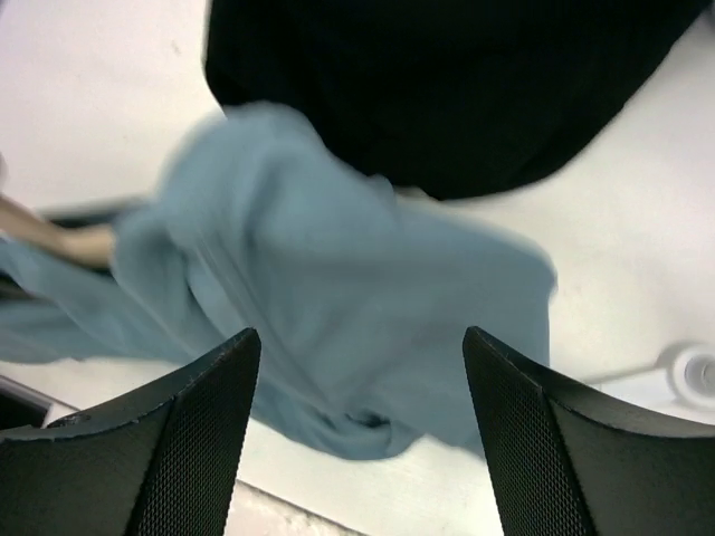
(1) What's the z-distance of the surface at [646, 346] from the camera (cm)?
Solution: 42.1 cm, roughly.
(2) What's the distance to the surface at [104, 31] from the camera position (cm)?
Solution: About 59.2 cm.
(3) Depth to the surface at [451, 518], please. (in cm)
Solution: 42.2 cm from the camera.
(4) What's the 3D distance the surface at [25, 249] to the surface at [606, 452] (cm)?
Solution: Roughly 22.3 cm in a straight line.
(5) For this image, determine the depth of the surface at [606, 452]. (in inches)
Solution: 2.5 in, roughly.
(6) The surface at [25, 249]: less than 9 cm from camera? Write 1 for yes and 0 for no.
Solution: 0
